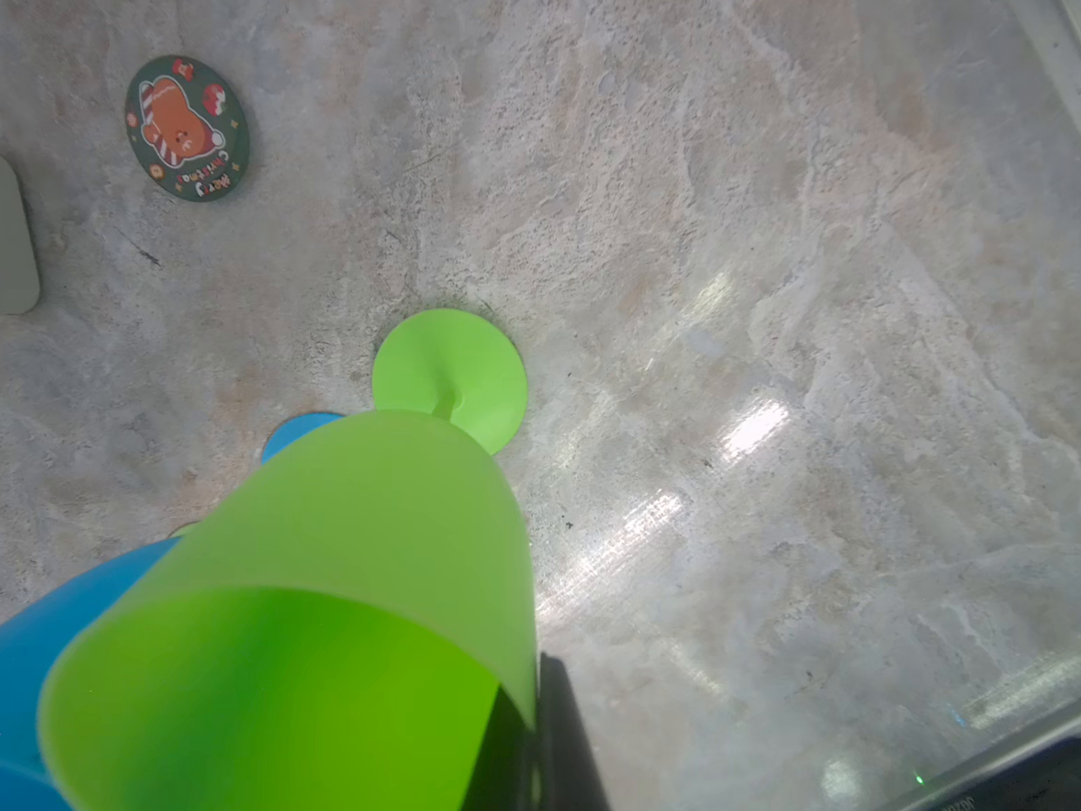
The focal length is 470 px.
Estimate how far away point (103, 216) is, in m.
0.209
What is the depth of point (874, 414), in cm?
23.2
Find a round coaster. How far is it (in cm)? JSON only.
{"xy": [185, 122], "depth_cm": 18.9}
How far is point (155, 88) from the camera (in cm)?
18.6
